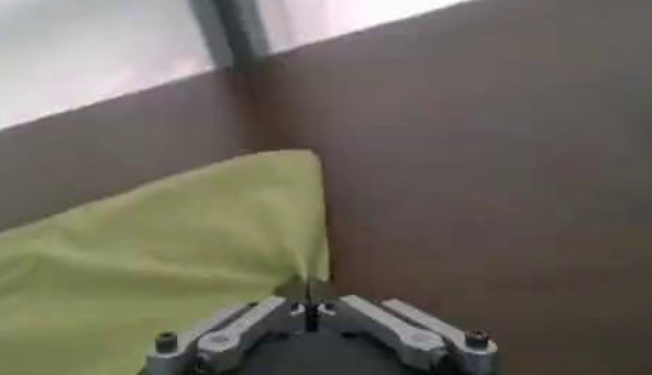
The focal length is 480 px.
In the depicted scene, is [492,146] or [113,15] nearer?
[492,146]

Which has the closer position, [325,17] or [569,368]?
[569,368]

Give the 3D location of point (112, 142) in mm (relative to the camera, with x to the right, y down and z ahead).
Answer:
(-236, -49, 502)

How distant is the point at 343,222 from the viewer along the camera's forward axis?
30.3 cm

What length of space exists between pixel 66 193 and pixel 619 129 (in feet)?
1.477

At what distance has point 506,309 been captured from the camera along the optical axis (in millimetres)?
227

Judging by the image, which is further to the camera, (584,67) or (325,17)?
(325,17)

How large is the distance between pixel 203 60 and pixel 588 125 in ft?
2.040

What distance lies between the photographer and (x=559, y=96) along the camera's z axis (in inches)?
14.03

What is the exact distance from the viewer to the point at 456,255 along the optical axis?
0.853 ft

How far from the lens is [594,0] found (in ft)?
1.549

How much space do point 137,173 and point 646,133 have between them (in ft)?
1.277

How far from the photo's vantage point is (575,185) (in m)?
0.280

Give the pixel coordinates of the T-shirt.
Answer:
(110, 307)

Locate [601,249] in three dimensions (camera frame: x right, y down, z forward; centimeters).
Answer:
(13.3, 3.0, 24.1)

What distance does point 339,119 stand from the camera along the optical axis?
0.410 metres

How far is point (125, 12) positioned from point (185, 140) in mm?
404

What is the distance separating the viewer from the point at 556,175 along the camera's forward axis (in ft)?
0.953
